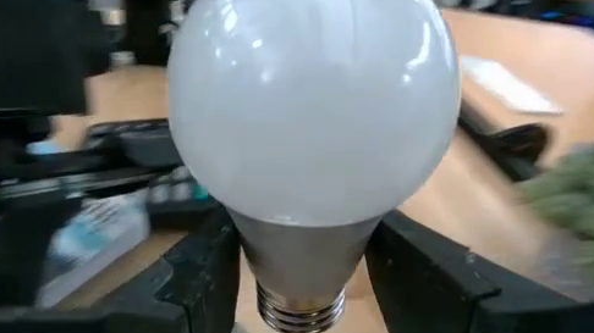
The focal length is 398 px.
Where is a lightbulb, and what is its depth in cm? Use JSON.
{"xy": [312, 96], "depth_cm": 6.1}
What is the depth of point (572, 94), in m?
0.63
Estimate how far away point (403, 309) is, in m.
0.08
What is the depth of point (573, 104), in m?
0.60
